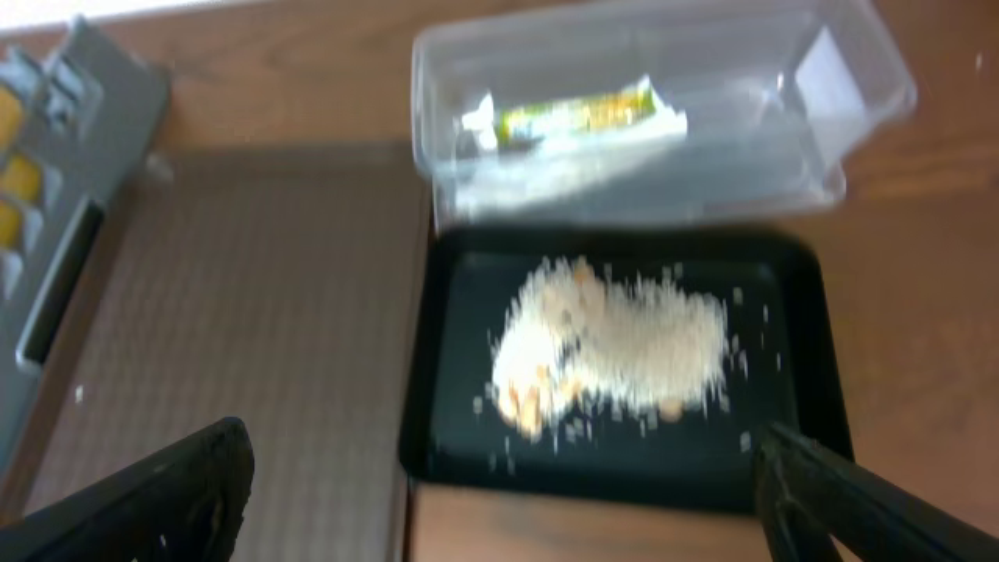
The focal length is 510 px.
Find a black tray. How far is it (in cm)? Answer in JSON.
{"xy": [681, 467], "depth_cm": 33.2}
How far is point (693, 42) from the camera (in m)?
0.40
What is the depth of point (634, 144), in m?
0.41
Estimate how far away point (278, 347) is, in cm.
39.7
